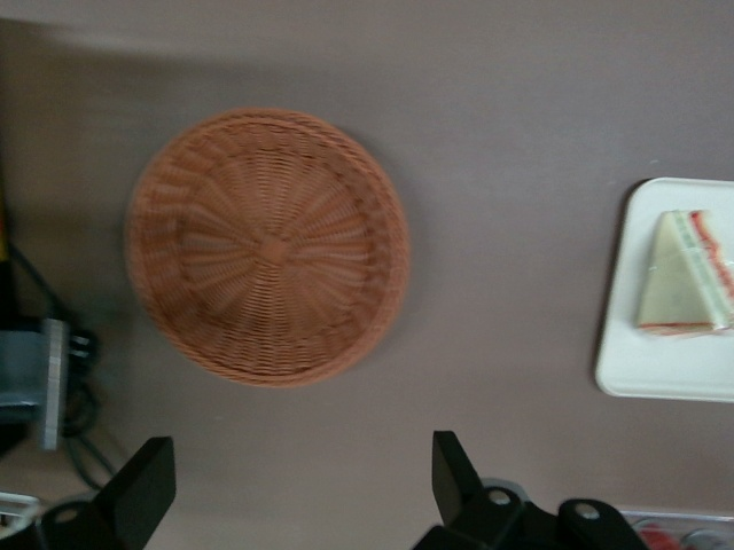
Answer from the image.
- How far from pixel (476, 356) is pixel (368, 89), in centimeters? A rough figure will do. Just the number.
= 34
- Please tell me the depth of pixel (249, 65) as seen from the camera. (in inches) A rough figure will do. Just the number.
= 19
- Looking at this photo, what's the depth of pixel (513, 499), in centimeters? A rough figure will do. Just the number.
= 10
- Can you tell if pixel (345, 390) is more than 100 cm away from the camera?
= no
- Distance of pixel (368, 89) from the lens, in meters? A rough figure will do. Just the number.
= 0.48
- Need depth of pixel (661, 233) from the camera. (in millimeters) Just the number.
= 511
